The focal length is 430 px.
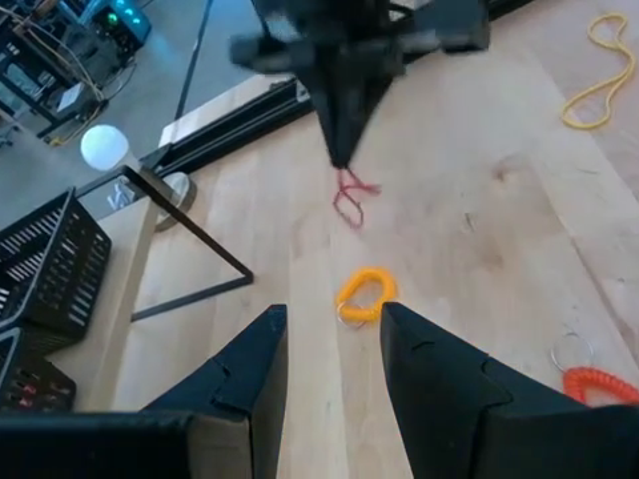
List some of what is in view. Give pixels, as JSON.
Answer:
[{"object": "thin red band", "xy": [352, 202]}]

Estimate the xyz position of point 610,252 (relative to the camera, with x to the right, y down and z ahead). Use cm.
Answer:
(19.6, 0.9, 30.3)

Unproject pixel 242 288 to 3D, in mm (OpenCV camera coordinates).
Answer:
(-83, 52, 457)

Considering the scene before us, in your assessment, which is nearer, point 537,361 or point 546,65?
point 537,361

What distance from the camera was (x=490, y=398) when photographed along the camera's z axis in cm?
6.2

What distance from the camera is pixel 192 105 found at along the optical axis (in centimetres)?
295.4

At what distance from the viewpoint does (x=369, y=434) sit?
310mm

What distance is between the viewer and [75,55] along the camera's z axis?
4.09m

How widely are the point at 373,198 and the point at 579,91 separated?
200mm

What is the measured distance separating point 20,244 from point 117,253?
0.09 m

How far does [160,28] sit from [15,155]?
7.104 ft

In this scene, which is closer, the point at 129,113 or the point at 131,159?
the point at 131,159

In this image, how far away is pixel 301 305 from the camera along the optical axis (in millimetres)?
405

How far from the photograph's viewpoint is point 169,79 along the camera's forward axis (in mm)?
3470

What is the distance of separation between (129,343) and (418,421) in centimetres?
48.9

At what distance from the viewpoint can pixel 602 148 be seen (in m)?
0.35

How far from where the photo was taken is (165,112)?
10.234 feet

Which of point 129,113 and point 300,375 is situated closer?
point 300,375
